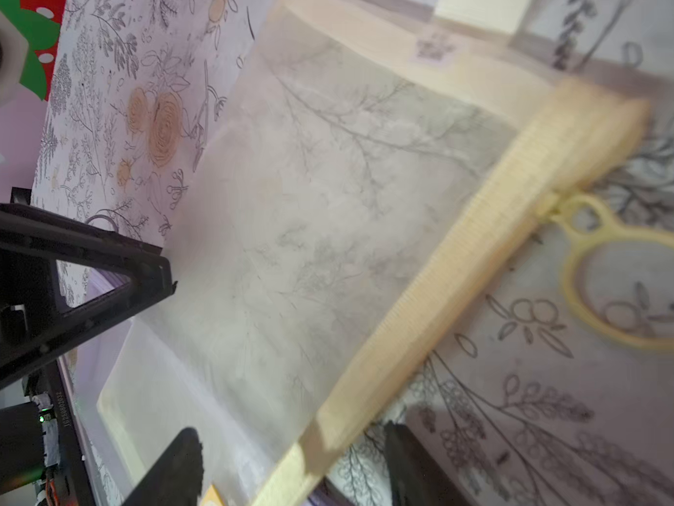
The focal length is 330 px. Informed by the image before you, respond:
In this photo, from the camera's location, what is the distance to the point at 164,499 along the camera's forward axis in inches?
2.53

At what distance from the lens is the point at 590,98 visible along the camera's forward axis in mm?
77

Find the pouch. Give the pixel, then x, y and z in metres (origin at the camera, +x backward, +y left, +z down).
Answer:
(335, 229), at (-0.114, 0.001, -0.007)

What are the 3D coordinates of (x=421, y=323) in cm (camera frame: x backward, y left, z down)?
(-9.3, -2.2, 1.8)

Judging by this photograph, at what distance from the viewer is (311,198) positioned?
0.394 ft

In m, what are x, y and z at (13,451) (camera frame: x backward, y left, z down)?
(-0.217, 0.250, 0.143)

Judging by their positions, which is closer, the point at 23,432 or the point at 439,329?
the point at 439,329

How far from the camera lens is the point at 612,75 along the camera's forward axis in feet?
0.257

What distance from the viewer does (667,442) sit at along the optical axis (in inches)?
2.84

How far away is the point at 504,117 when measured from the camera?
0.089 m

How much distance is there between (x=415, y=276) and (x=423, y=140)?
0.119 ft

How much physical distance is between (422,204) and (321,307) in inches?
1.82

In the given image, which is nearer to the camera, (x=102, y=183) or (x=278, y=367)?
(x=278, y=367)

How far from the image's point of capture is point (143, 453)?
7.26 inches

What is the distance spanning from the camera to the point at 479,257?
0.282 feet

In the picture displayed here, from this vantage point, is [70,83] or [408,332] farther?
[70,83]

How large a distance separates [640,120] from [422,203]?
44mm

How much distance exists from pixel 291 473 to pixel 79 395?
24.4 cm
